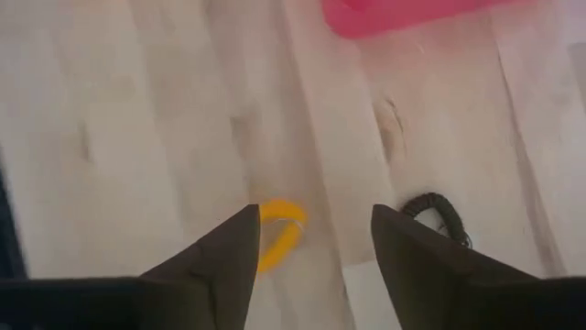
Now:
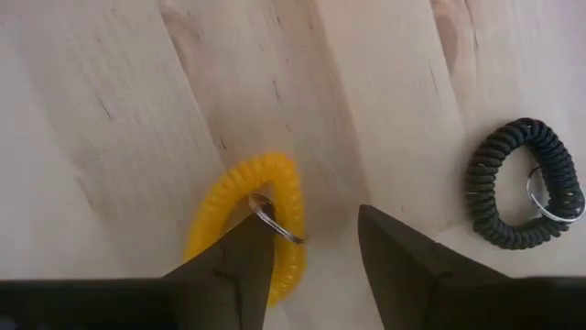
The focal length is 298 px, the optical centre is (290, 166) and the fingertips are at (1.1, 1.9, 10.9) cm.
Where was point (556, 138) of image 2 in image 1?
[450, 206]
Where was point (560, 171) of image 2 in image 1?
[456, 227]
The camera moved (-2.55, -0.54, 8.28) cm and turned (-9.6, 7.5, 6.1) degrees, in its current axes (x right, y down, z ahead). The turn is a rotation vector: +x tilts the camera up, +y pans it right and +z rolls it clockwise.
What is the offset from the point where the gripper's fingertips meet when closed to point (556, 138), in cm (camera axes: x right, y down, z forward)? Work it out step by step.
Same point in image 1: (450, 206)
Lens distortion: small
With the camera's turn undone = (450, 206) rotated by (9.6, -7.5, -6.1) degrees = (403, 141)
Shift in x = 403 - 556 = -153 px
Pixels from centre = 403 - 290 = 113 px
Depth = (focal length * move right - pixels from centre * move ahead) / shift = (298 * (-2.55) - 113 * 8.28) / (-153) = (-759.9 - 935.64) / (-153) = -1695.54 / (-153) = 11.1 cm
Right of the camera ~ 10.1 cm
Down from the camera ~ -1.1 cm
From the fingertips = (right, down, depth) - fingertips = (10.1, -1.1, 11.1) - (1.1, 1.9, 10.9) = (9.0, -3.0, 0.2) cm
Between the fingers? no
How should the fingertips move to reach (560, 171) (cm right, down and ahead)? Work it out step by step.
Same point in image 1: (456, 227)
Lens distortion: small
With the camera's turn undone = (456, 227) rotated by (9.6, -7.5, -6.1) degrees = (409, 160)
Shift in x = 409 - 560 = -151 px
Pixels from centre = 409 - 290 = 119 px
Depth = (focal length * move right - pixels from centre * move ahead) / shift = (298 * (-2.55) - 119 * 8.28) / (-151) = (-759.9 - 985.32) / (-151) = -1745.22 / (-151) = 11.6 cm
Right of the camera ~ 10.7 cm
Down from the camera ~ 0.2 cm
From the fingertips = (right, down, depth) - fingertips = (10.7, 0.2, 11.6) - (1.1, 1.9, 10.9) = (9.6, -1.7, 0.7) cm
Between the fingers? no
